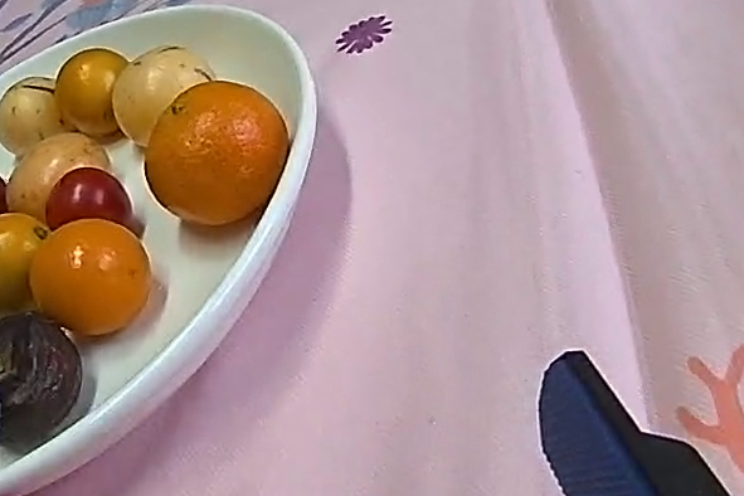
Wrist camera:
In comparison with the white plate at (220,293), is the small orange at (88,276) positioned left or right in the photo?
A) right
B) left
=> B) left
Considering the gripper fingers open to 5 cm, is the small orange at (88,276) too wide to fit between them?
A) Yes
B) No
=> B) No
